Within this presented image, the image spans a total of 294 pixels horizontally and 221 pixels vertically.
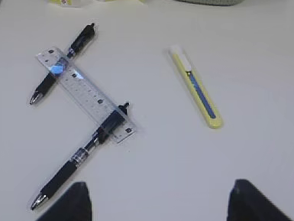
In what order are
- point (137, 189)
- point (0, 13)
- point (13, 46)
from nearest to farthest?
1. point (137, 189)
2. point (13, 46)
3. point (0, 13)

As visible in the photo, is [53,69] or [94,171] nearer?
[94,171]

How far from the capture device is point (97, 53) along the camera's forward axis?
1.543ft

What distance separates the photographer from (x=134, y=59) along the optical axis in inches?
18.29

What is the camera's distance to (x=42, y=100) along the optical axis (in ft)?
1.380

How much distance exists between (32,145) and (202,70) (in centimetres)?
21.2

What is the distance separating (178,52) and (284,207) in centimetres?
21.6

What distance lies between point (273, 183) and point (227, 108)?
0.324 feet

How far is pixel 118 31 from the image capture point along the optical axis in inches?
19.54

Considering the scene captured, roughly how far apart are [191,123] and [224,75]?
0.084 meters

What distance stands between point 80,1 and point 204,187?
0.322 meters

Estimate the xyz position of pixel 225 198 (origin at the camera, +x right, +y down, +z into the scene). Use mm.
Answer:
(74, 83, 350)

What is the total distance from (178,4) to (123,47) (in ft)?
0.388

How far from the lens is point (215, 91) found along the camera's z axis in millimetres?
433

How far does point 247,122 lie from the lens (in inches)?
15.98

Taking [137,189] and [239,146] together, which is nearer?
[137,189]

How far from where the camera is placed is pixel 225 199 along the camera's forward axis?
0.350m

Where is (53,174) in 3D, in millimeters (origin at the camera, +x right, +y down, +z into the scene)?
(-90, 61, 363)

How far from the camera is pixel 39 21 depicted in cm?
50.4

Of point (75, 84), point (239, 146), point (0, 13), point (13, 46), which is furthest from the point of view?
point (0, 13)

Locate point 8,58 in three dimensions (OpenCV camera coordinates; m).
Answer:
(-0.166, -0.062, 0.461)

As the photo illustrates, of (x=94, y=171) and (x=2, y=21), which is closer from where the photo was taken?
(x=94, y=171)

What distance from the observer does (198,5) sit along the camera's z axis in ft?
1.746
